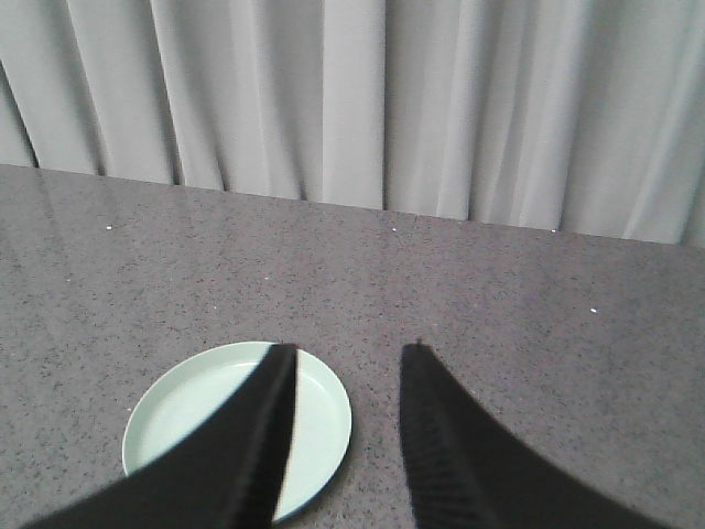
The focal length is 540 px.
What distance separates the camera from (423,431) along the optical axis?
0.094 m

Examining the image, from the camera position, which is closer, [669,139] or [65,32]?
[669,139]

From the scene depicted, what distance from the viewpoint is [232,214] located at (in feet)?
2.602

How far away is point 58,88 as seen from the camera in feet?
2.716

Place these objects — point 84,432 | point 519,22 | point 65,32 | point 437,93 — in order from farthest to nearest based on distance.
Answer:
point 65,32, point 437,93, point 519,22, point 84,432

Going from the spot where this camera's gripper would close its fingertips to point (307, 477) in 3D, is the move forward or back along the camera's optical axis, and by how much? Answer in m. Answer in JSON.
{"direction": "forward", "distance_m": 0.292}

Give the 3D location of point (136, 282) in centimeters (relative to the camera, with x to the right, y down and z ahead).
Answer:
(-25.4, 4.3, 64.7)

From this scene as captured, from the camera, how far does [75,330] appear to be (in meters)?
0.572

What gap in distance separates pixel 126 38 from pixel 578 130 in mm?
623

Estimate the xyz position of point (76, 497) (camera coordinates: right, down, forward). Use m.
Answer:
(-0.205, 0.188, 0.408)

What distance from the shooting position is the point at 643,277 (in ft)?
2.173

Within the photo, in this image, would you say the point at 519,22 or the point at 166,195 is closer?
the point at 519,22

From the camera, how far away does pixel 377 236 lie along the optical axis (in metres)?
0.740

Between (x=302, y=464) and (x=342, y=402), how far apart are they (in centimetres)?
6.3

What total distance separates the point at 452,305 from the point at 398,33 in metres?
0.352

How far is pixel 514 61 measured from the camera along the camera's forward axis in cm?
68.2

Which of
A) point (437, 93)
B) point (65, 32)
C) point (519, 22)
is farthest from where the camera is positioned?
point (65, 32)

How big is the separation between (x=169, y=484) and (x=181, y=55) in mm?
770

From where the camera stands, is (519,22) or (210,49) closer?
(519,22)

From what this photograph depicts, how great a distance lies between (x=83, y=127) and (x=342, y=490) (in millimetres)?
719

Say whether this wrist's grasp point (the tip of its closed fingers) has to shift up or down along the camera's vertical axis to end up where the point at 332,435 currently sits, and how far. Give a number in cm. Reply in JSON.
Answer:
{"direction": "down", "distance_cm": 12.4}

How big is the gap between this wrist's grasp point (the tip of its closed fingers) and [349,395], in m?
0.397

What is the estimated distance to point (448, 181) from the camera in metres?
0.756

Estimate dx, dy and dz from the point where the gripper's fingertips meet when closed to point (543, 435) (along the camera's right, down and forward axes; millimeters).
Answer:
(165, 132, 347)

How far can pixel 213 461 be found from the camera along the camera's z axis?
0.072 meters

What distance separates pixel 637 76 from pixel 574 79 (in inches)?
3.01

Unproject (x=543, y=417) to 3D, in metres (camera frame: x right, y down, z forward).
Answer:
(0.171, 0.151, 0.484)
